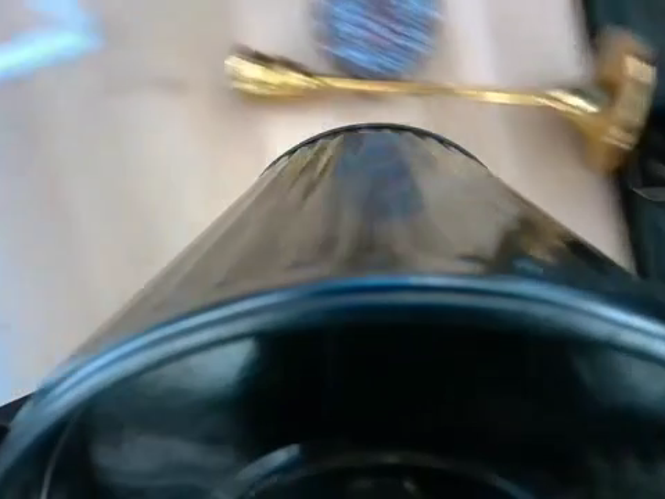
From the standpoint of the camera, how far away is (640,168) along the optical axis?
0.262m

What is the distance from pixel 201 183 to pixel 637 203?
27.0 centimetres

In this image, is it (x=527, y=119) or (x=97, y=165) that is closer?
(x=527, y=119)

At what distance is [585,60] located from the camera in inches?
10.52

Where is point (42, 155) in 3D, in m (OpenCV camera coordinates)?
(-0.201, -0.065, 0.306)

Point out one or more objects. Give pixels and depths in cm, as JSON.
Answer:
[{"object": "purple candle", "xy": [377, 28], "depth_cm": 26.8}]

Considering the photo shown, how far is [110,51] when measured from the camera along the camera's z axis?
0.294m

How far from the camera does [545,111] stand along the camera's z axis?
0.890ft

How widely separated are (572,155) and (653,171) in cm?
4.3

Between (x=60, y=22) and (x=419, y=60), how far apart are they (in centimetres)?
23.9

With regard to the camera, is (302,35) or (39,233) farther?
(39,233)

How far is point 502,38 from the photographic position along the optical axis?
0.270m

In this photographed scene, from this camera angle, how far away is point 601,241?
274 mm

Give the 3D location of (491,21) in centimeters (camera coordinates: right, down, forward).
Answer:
(9.5, -13.7, 27.0)

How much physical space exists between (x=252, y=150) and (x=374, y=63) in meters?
0.093

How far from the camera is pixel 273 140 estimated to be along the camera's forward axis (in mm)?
288

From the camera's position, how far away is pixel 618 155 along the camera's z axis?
26.5 cm
